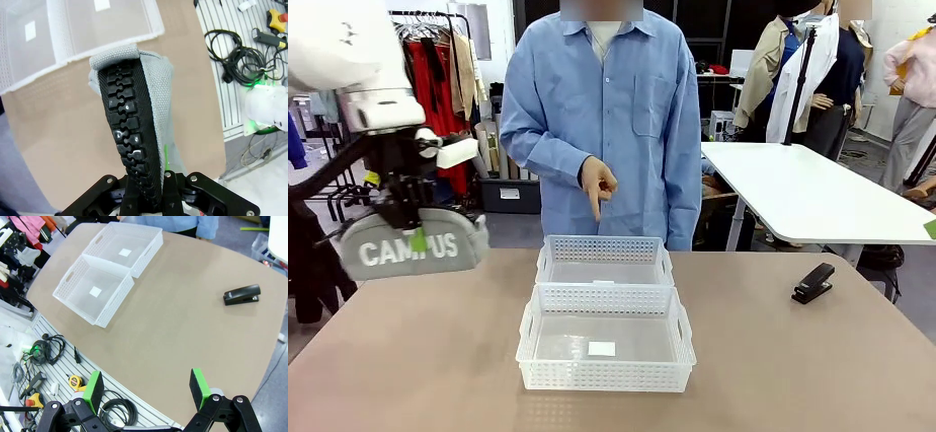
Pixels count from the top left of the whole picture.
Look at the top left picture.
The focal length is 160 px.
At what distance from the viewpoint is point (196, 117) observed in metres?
0.398

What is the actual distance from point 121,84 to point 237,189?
1.721 m

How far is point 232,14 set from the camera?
1.536 feet

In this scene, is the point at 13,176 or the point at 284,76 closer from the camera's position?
the point at 284,76

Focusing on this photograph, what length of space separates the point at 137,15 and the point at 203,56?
18.8 cm

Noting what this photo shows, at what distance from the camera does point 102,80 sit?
8.1 cm

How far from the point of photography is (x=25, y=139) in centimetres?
38.7

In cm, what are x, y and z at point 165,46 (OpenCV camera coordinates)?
(4.9, -15.0, 35.9)

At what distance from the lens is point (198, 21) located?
0.348 m

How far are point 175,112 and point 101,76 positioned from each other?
1.071 ft

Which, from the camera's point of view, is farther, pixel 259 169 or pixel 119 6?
pixel 259 169

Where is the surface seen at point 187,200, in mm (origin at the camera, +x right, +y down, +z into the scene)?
(29, 62, 99)

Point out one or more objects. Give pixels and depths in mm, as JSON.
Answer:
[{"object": "pouch", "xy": [153, 89], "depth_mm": 85}]

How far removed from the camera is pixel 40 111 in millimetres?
374

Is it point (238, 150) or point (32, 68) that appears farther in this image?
point (238, 150)

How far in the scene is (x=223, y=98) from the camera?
533mm

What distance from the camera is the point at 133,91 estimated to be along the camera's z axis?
2.95 inches

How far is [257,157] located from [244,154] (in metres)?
0.219
